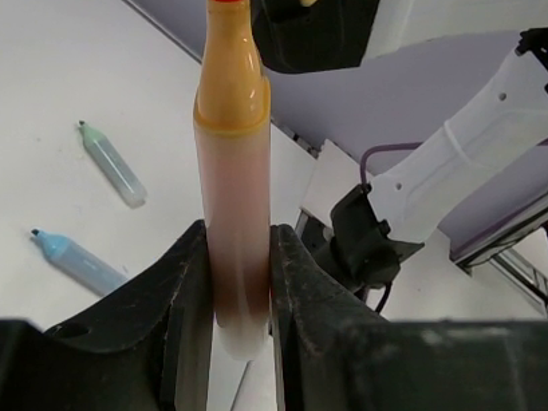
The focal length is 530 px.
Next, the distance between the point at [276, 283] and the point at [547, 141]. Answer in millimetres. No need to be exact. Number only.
398
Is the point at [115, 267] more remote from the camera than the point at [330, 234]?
no
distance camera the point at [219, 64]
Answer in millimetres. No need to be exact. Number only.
92
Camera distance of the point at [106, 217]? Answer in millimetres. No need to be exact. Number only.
487
